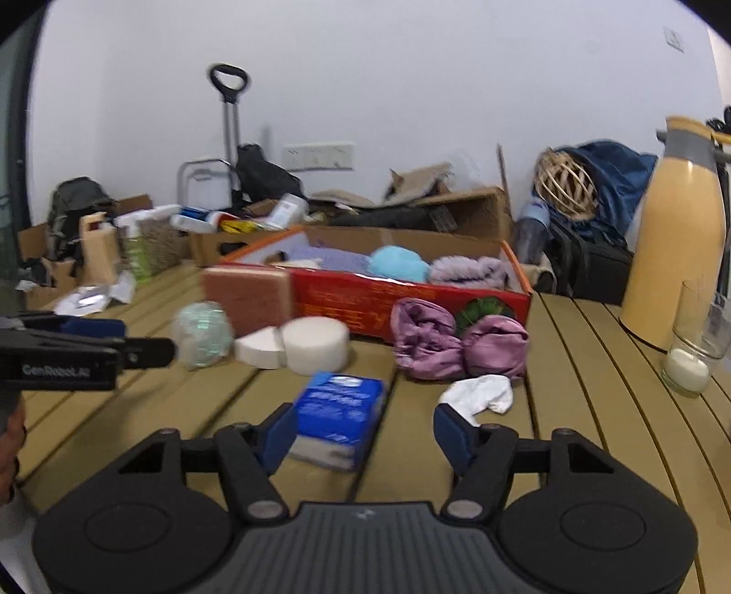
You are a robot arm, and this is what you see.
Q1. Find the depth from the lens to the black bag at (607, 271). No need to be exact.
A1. 58 centimetres

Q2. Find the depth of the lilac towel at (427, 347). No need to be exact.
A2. 27 centimetres

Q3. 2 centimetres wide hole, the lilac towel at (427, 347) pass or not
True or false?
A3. false

